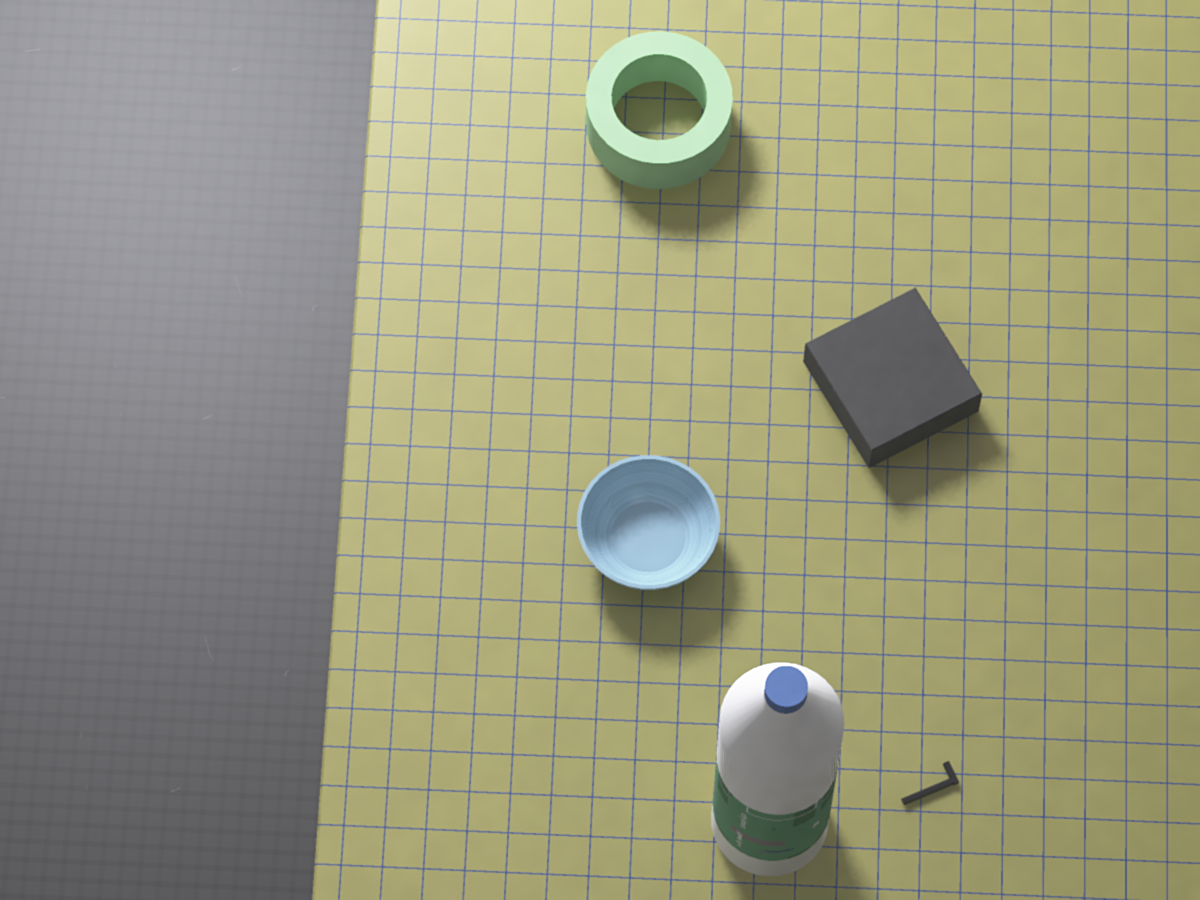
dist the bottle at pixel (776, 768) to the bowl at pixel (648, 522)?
My estimate is 0.37m.
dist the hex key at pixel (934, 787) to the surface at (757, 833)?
My estimate is 0.18m.
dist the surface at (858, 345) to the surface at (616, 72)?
My estimate is 0.30m.
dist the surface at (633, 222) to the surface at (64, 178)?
My estimate is 0.89m.
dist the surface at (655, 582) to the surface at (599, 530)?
My estimate is 0.06m.
